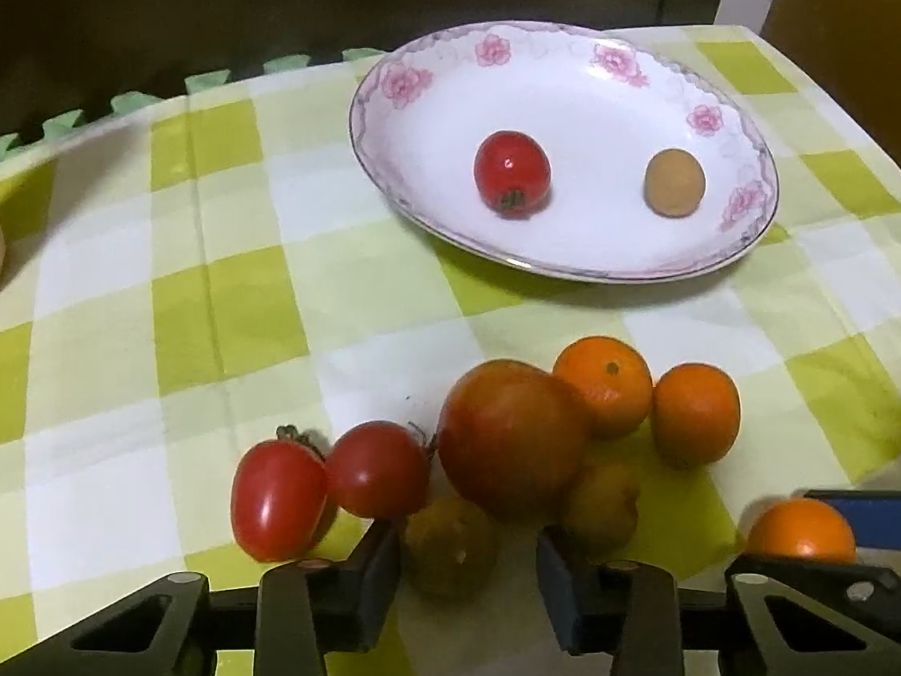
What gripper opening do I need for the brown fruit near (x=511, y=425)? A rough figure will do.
roughly 4 centimetres
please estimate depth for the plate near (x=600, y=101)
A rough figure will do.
roughly 27 centimetres
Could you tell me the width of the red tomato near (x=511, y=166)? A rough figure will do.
roughly 3 centimetres
